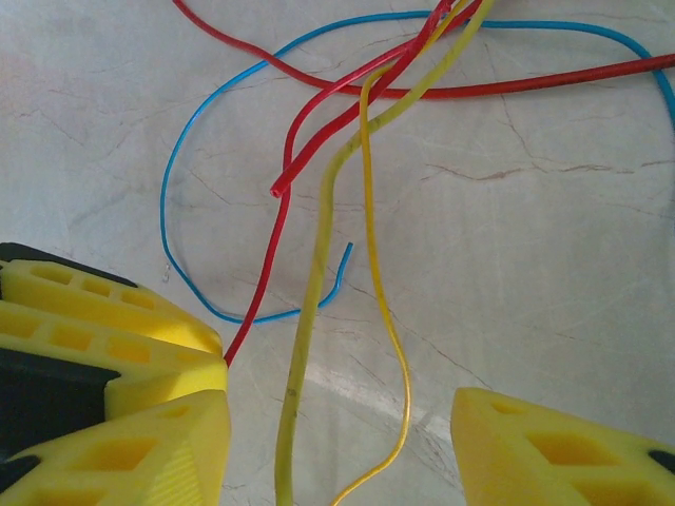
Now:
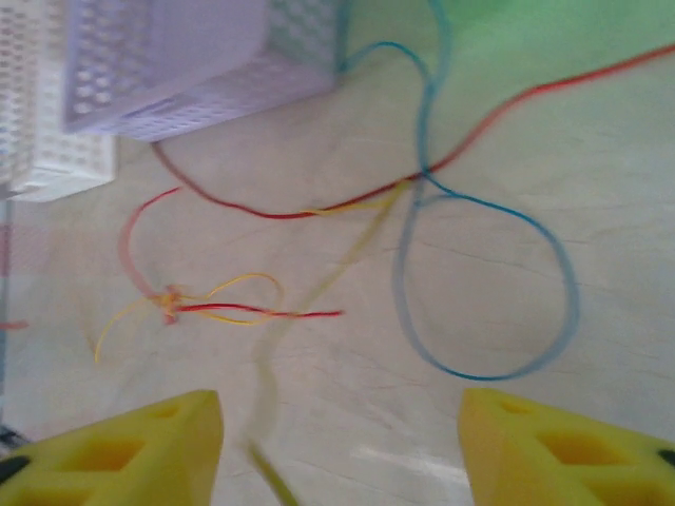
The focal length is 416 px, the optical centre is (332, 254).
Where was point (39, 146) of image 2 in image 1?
out of view
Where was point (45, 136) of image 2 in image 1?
out of view
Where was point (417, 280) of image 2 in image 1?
[658, 255]
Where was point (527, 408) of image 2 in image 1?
on the gripper
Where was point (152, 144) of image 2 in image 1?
out of view
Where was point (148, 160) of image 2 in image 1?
out of view
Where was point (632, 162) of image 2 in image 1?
out of view
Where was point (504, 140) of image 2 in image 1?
out of view
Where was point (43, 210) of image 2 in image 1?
out of view
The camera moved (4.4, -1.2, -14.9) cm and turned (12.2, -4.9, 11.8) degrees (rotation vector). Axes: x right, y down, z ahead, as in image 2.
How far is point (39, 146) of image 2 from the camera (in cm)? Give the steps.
Match in image 1: out of view, so can't triangulate
Depth ≈ 40.1 cm
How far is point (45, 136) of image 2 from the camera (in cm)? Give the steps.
Match in image 1: out of view, so can't triangulate
Depth ≈ 40.6 cm
